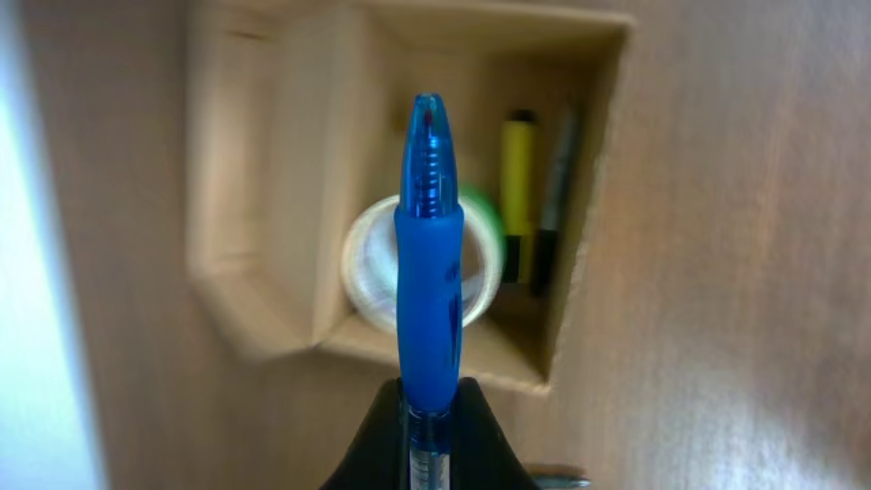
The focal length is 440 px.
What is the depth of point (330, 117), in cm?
33.0
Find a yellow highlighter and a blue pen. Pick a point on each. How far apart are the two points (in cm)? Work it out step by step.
Yellow highlighter: pixel (519, 128), depth ≈ 28.9 cm
Blue pen: pixel (428, 218), depth ≈ 7.3 cm
Offset in the image plane ≈ 9.1 cm
Depth offset = 28.9 − 7.3 = 21.6 cm
Total distance = √(offset in the image plane² + depth offset²) = √(9.1² + 21.6²) = 23.4 cm
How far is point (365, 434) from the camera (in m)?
0.068
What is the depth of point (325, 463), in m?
0.398
